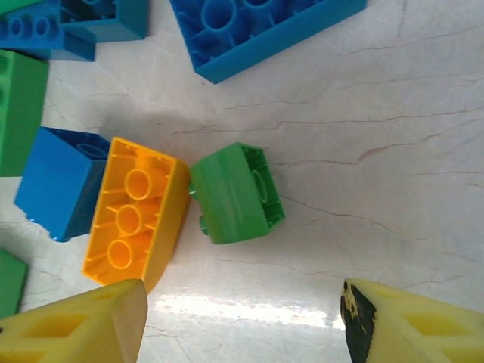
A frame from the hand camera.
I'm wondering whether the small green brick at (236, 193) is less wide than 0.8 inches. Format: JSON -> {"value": false}
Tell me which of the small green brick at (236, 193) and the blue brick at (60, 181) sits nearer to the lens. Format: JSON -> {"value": "small green brick"}
